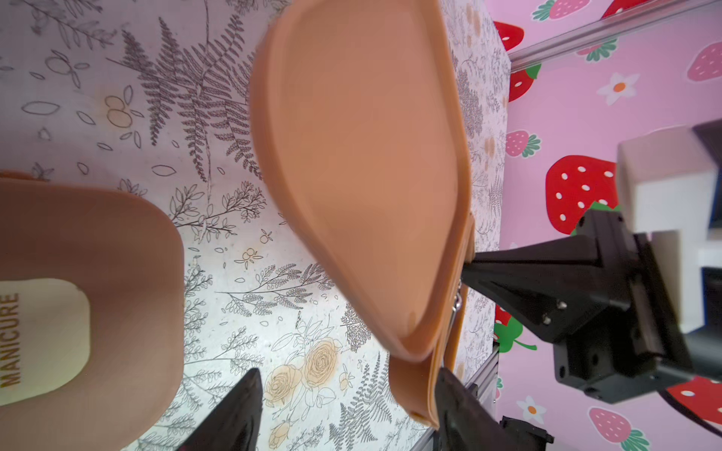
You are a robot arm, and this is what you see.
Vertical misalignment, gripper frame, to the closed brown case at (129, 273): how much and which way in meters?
up by 0.027 m
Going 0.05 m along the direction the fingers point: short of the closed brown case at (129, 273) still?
no
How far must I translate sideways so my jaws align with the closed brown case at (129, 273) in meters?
left by 0.093 m
